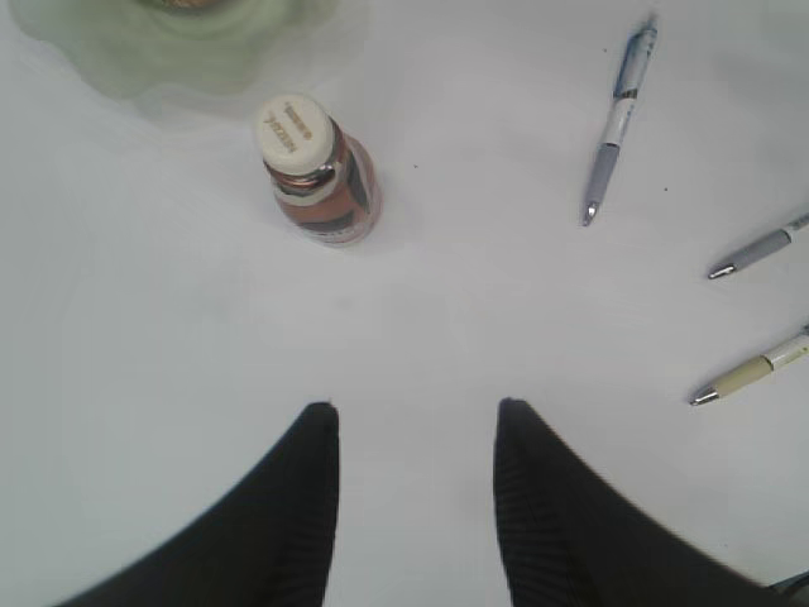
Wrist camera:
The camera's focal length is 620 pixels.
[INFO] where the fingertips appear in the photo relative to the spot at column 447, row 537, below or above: above
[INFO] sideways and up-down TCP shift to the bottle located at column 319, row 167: left: 41 millimeters, then up: 22 millimeters
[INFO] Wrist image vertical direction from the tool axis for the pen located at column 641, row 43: up
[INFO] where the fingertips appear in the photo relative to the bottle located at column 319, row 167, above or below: below
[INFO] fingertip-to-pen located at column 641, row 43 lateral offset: right: 152 millimeters
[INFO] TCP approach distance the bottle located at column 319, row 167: 168 millimeters
